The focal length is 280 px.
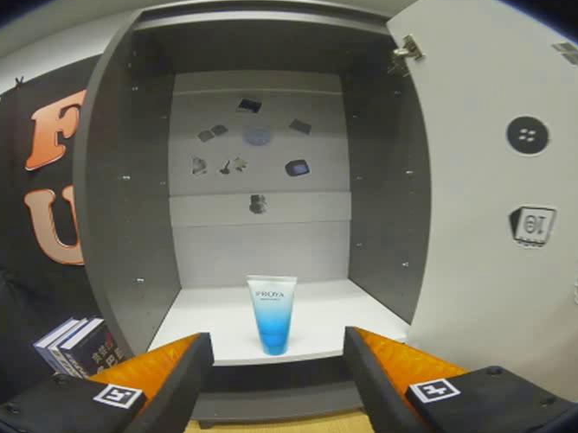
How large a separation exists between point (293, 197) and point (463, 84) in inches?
16.49

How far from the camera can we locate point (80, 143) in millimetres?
212

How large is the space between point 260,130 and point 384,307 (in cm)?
45.4

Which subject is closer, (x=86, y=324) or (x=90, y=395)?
(x=90, y=395)

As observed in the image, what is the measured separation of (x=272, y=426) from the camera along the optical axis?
1.181 feet

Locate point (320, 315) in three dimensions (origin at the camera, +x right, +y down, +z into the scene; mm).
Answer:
(50, 174, 413)

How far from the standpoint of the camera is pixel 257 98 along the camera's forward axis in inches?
21.89

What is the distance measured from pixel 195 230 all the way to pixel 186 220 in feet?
0.099

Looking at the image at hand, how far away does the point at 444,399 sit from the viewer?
0.200 feet

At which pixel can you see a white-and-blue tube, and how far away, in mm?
(272, 315), 289 mm

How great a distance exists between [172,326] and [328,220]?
0.388 meters

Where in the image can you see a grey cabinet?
(124, 177)

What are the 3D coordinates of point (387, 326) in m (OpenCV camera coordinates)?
(0.144, 0.178, 0.362)

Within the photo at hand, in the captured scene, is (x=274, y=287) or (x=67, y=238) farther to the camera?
(x=67, y=238)

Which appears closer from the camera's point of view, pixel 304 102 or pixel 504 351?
pixel 504 351

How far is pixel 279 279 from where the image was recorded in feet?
0.943

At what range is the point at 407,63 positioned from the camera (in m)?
0.294

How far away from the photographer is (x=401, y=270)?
388 millimetres

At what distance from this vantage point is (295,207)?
585mm
